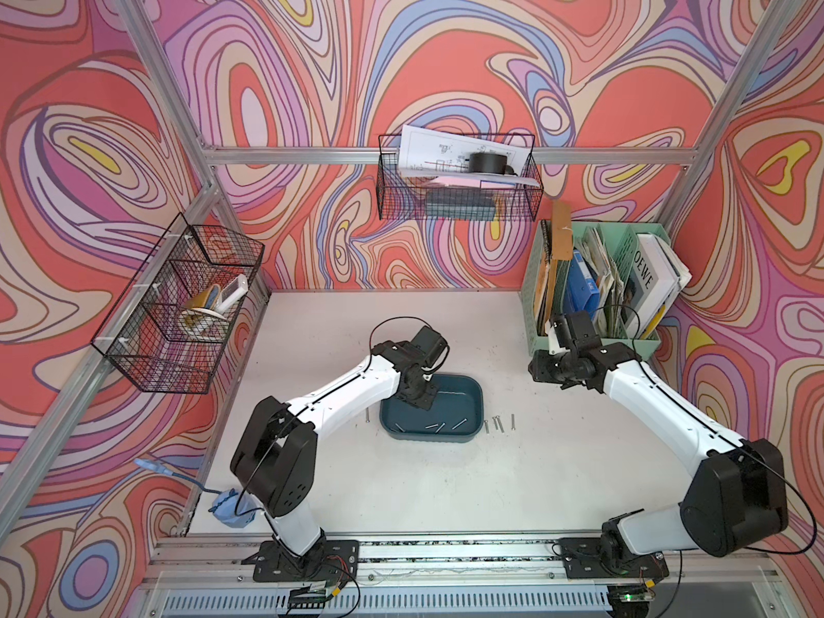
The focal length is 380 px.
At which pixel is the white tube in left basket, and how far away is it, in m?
(238, 286), 0.759 m
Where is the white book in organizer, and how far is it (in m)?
(658, 278), 0.889 m
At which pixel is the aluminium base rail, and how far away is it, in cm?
(182, 572), 74.4 cm
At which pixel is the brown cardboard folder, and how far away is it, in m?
(562, 225), 0.891 m
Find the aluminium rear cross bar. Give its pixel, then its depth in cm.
(654, 153), 93.2 cm
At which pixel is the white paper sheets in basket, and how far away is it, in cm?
(433, 158), 88.2 cm
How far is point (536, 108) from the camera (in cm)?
86.3
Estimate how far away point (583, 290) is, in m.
0.950
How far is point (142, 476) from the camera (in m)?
0.740
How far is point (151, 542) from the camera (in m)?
0.757
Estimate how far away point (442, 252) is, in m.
1.167
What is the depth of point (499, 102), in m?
0.855
